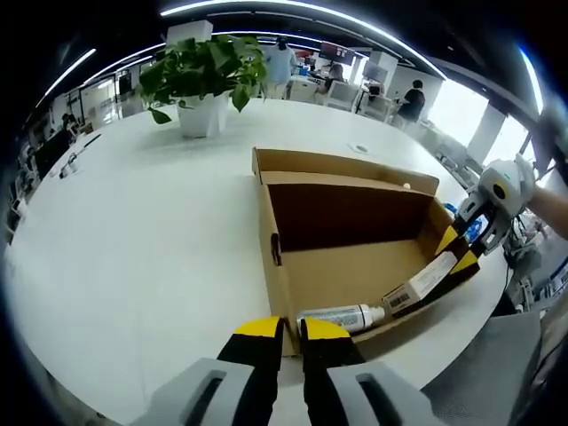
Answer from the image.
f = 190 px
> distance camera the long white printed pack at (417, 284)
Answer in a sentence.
The depth of the long white printed pack at (417, 284) is 0.166 meters.
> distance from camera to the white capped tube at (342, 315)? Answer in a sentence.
Along the camera's viewing axis, the white capped tube at (342, 315) is 0.167 meters out.
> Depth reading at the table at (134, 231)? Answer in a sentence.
Relative to the camera, the table at (134, 231) sits at a depth of 0.212 meters.
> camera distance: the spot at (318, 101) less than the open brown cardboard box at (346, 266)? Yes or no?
No.
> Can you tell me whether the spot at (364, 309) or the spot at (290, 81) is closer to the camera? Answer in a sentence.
Between the spot at (364, 309) and the spot at (290, 81), the one more in the foreground is the spot at (364, 309).
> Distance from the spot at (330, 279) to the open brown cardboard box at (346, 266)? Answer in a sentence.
Between the open brown cardboard box at (346, 266) and the spot at (330, 279), the distance is 0.032 meters.
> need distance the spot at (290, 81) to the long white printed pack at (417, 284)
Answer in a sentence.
The spot at (290, 81) and the long white printed pack at (417, 284) are 3.092 meters apart.
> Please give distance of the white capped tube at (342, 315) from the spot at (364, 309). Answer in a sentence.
A straight line from the white capped tube at (342, 315) to the spot at (364, 309) would be 0.028 meters long.
